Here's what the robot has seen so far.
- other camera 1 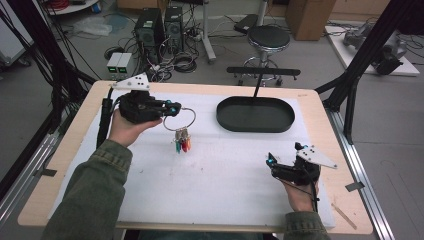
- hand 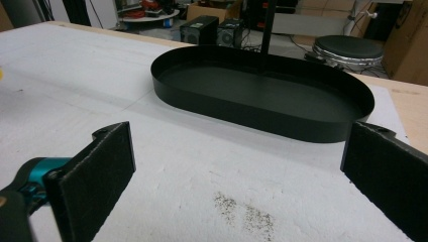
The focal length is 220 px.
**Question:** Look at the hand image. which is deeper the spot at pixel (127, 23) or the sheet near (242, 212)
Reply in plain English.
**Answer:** The spot at pixel (127, 23) lies farther out.

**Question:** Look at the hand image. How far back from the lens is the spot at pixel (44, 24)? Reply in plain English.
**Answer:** Close to 57.3 centimeters.

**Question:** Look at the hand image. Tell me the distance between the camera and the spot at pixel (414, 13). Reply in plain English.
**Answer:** Depth: 166.2 centimeters.

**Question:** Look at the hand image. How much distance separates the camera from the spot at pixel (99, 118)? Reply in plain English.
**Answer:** Maybe 26.1 centimeters.

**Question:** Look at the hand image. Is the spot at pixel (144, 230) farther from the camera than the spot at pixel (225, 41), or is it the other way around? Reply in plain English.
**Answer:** That would be the spot at pixel (225, 41).

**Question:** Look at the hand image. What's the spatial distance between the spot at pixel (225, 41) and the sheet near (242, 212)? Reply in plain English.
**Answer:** They're about 177.3 centimeters apart.

